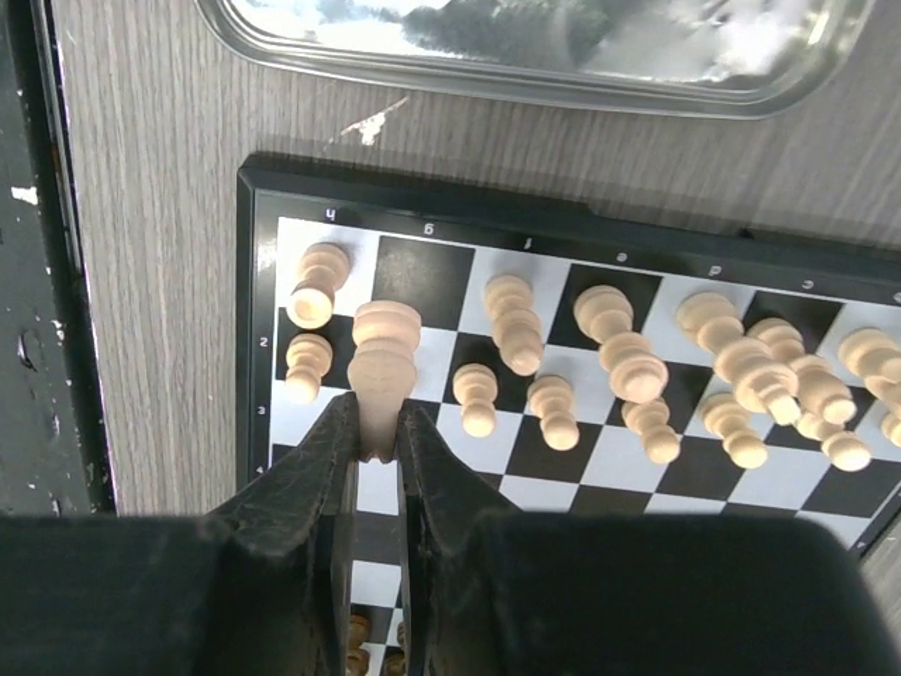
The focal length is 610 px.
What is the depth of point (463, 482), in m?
0.091
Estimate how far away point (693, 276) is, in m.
0.199
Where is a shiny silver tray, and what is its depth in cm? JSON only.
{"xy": [673, 57], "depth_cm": 17.8}
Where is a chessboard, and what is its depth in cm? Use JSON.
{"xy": [428, 238], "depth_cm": 19.7}
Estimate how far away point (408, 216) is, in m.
0.193
